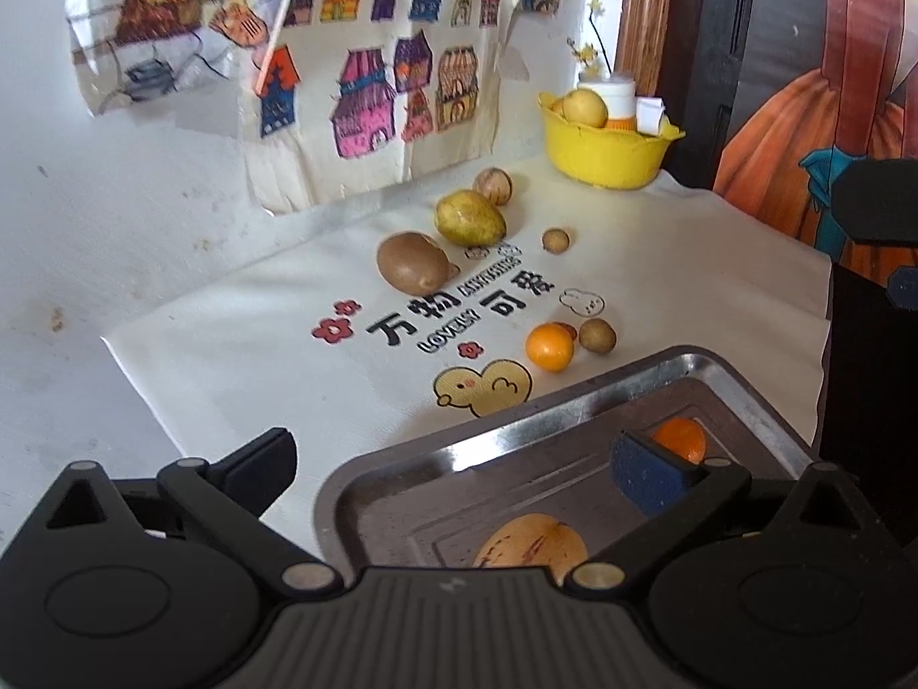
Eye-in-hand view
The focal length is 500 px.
<question>To keep the small brown fruit at (x=597, y=334) in view, which half of the photo should you cover, the right or left?</question>
<answer>left</answer>
<question>Which side of the small brown fruit at (x=597, y=334), left or right as the camera sees it, would you poke so that it slides closer to the brown kiwi-like fruit at (x=412, y=261)?</question>
<answer>right</answer>
<question>If you crop this photo from the bottom edge upward, is the small brown fruit at (x=597, y=334) the last of the two to be cut away, compared with the yellow-orange fruit at (x=532, y=541)?</question>
<answer>yes</answer>
<question>A crop window starts centred on the image; to bring it closer to the printed cloth at (x=249, y=344), should it slide right or left?</question>
<answer>left</answer>
<question>If this picture were projected onto a screen, which side would the yellow bowl at (x=605, y=154) be on for the audience in front: right or left?</question>
<answer>right</answer>
